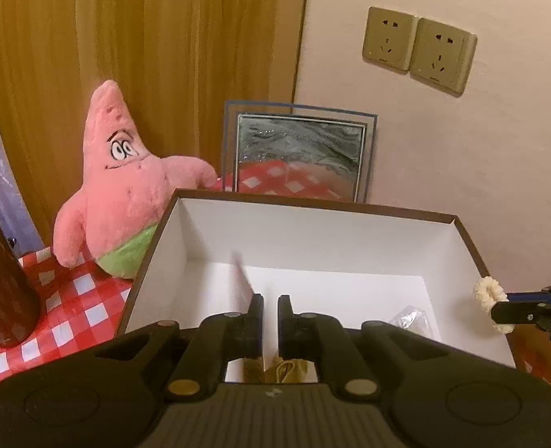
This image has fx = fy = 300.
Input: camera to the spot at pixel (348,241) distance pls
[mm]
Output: 361 mm.
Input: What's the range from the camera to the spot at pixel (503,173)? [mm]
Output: 300 mm.
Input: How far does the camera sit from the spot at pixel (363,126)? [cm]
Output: 41 cm.
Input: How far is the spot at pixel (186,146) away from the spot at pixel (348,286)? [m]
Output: 0.33 m.
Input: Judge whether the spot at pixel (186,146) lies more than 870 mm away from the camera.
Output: No.
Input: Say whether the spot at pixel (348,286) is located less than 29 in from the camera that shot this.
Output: Yes.
